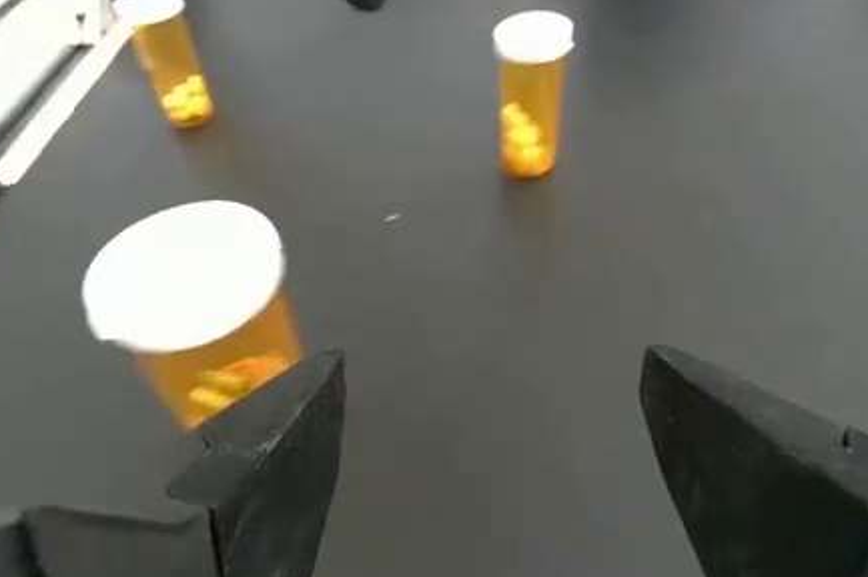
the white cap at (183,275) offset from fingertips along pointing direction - 5.1 cm.
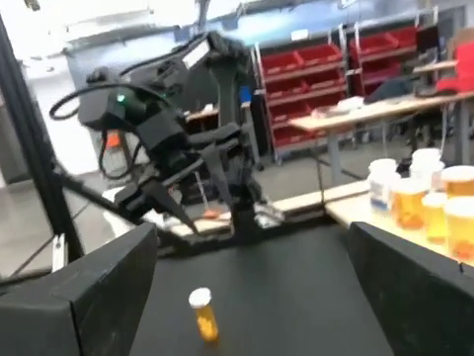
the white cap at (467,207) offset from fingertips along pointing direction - 25.1 cm.
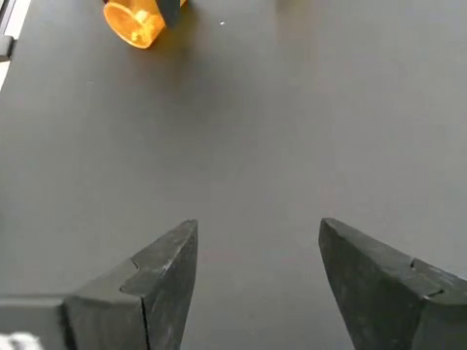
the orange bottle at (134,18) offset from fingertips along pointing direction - 15.1 cm.
